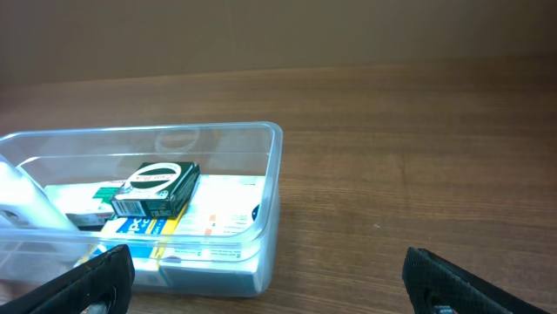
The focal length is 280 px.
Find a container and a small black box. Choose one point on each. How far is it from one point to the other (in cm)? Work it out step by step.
Container: at (88, 155), depth ~ 32.1 cm
Small black box: at (153, 194), depth ~ 26.2 cm
Offset across the image ~ 10.7 cm
Depth offset = 32.1 - 26.2 = 5.9 cm
Total distance = sqrt(offset across the image**2 + depth offset**2) = sqrt(10.7**2 + 5.9**2) = 12.2 cm
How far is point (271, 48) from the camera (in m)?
0.59
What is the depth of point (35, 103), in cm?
63.4
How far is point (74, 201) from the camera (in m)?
0.31
